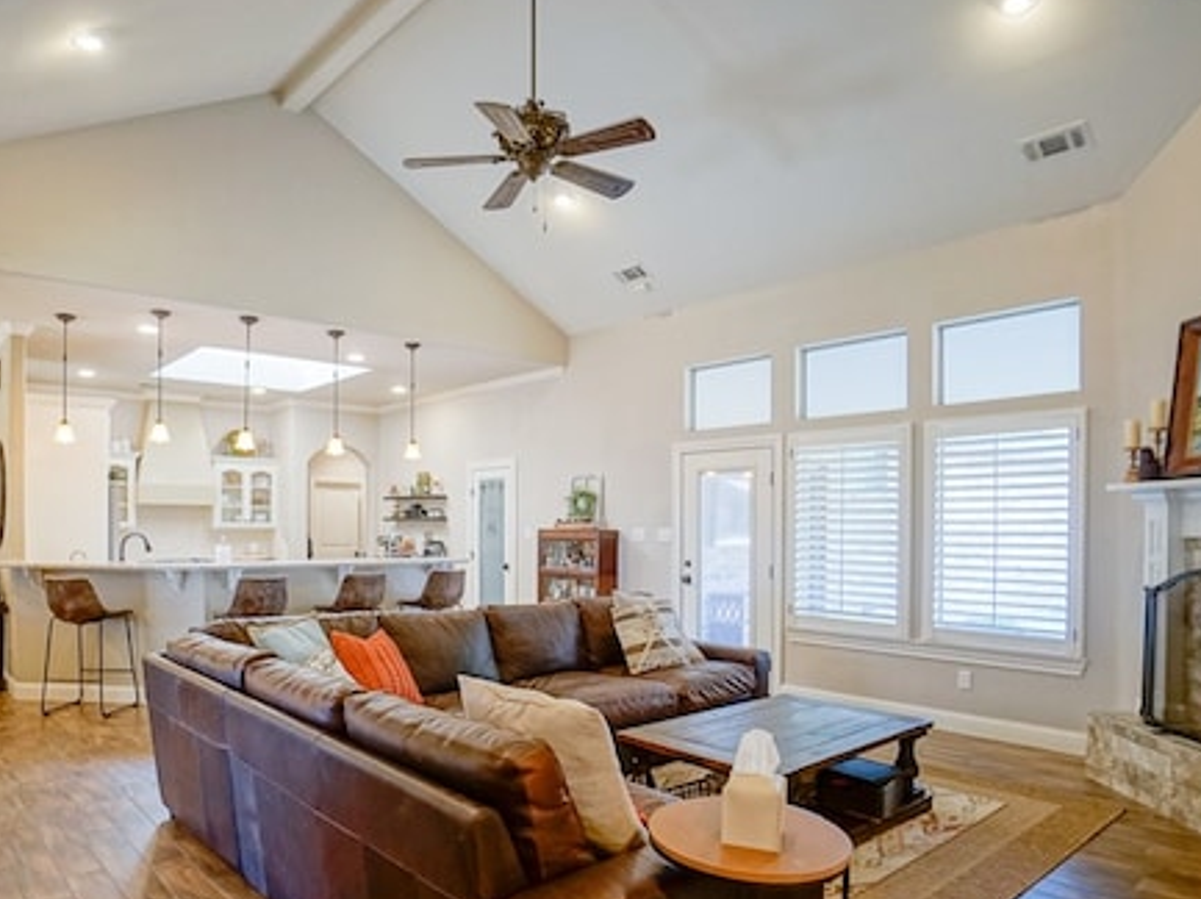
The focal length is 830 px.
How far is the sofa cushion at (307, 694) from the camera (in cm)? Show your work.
Edges: (244, 671), (344, 707)
Real size ≈ 33.8 cm
Size in the image = sqrt((344 - 244)^2 + (707 - 671)^2) = 106 px
Distance = focal length * real size / size in the image = 830 * 33.8 / 106 = 264.7 cm
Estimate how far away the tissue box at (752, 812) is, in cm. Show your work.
Edges: (752, 773), (752, 851)
Real size ≈ 16.1 cm
Size in the image = 851 - 773 = 78 px
Distance = focal length * real size / size in the image = 830 * 16.1 / 78 = 171.3 cm
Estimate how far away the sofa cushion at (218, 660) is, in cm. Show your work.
Edges: (166, 643), (244, 677)
Real size ≈ 33.7 cm
Size in the image = sqrt((244 - 166)^2 + (677 - 643)^2) = 85 px
Distance = focal length * real size / size in the image = 830 * 33.7 / 85 = 329.1 cm
